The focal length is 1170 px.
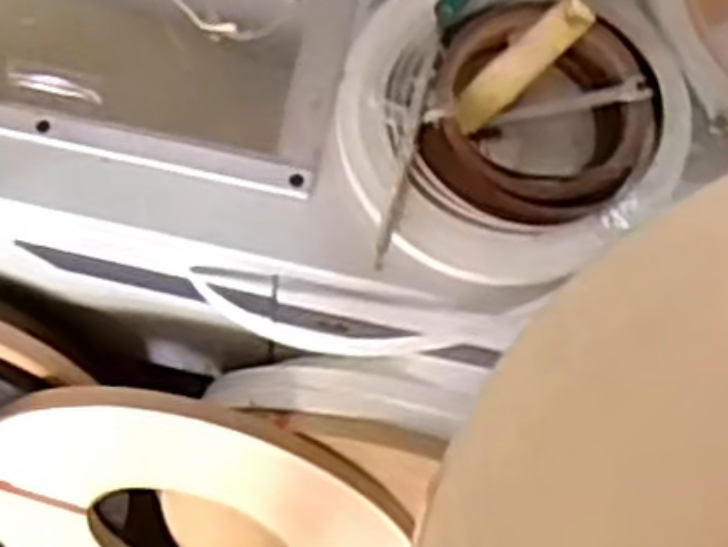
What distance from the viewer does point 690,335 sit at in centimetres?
44.1

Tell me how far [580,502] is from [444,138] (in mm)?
393

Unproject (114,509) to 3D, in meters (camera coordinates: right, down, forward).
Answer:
(-0.240, 0.228, 1.106)

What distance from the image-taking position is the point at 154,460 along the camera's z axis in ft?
3.473

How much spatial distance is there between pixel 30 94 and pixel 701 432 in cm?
52.1

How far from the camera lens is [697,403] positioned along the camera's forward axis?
43.9cm

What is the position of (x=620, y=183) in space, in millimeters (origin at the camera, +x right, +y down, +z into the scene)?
(162, -57, 780)

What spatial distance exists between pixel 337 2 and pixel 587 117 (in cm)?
18.9

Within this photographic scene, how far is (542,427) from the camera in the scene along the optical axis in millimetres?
430

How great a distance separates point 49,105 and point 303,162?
0.588ft

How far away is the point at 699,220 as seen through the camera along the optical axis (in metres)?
0.442

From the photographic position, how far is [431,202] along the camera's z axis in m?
0.778

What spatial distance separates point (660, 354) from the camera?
1.442 feet

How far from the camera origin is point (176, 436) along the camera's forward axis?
3.432 feet

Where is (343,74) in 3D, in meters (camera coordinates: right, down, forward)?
(-0.014, -0.135, 0.796)

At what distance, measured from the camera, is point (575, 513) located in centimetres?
42.6

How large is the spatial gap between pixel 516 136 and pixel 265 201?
0.175 meters

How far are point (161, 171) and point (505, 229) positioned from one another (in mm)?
234
